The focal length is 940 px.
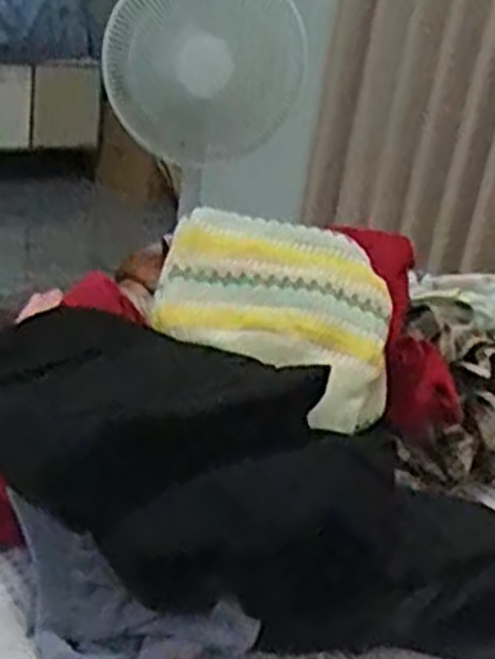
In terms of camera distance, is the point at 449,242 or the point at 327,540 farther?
the point at 449,242

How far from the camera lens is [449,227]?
2349mm

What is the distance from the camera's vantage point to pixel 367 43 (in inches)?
94.55

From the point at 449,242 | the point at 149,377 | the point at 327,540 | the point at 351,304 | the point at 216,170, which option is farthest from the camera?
the point at 449,242

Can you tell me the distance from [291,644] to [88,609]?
139 mm

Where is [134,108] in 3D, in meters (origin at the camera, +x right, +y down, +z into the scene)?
(-0.192, -0.371, 1.609)

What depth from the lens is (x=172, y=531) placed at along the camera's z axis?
0.566 meters

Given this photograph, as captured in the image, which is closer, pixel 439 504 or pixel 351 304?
pixel 439 504

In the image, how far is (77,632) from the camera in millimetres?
591

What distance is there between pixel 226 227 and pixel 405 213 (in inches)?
69.33

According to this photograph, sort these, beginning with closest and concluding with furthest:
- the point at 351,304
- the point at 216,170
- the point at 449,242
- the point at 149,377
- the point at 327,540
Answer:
the point at 327,540 → the point at 149,377 → the point at 351,304 → the point at 216,170 → the point at 449,242

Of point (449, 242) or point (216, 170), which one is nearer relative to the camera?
point (216, 170)

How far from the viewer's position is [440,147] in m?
2.314

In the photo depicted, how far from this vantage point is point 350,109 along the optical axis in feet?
8.267

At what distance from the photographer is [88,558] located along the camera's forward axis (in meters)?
0.614

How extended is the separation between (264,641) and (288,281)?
0.294 m

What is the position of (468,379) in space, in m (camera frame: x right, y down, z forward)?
(0.190, 0.043, 0.814)

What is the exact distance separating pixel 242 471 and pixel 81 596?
13.6 cm

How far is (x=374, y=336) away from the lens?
746 millimetres

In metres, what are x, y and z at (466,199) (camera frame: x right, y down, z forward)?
(0.518, -0.304, 2.275)

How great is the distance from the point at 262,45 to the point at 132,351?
99.7 cm

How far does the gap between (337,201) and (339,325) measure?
198.3 centimetres

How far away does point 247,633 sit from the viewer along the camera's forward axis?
23.30 inches
